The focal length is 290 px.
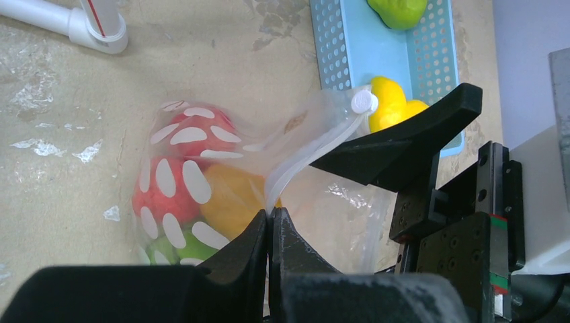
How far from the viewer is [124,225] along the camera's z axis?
0.322m

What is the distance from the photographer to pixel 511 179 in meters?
0.125

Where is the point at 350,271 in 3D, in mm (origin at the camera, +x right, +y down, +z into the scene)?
(98, 173, 463)

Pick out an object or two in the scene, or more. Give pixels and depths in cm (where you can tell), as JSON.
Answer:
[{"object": "yellow fruit", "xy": [386, 101], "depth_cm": 42.5}, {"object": "white slider", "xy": [363, 103]}, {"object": "zipper", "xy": [306, 156], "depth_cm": 16.0}]

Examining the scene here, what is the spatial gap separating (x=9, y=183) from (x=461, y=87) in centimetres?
39.0

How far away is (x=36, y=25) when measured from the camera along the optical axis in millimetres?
277

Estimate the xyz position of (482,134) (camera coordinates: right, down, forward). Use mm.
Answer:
(419, -63, 620)

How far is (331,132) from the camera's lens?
0.572 ft

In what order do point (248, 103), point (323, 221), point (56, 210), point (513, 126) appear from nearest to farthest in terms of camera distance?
1. point (56, 210)
2. point (248, 103)
3. point (323, 221)
4. point (513, 126)

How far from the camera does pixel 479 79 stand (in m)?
0.613

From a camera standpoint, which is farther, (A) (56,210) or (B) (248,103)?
(B) (248,103)

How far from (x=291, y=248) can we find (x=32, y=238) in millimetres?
328

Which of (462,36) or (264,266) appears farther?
(462,36)

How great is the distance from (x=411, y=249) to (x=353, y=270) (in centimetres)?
30.9

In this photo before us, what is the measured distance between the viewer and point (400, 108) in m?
0.430

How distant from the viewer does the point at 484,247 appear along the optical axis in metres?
0.106

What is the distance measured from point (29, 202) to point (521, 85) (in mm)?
902

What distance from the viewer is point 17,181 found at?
0.924 ft
